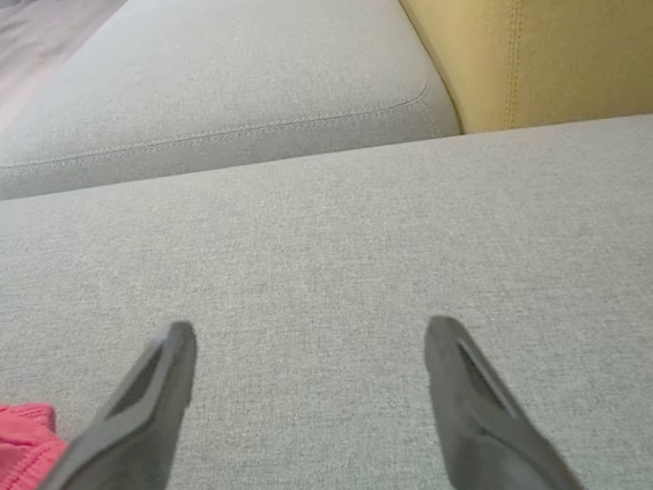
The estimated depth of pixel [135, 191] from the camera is 446 mm.
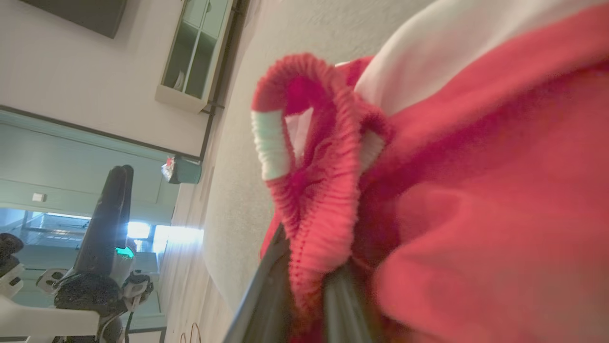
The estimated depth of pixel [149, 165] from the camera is 2284 mm.
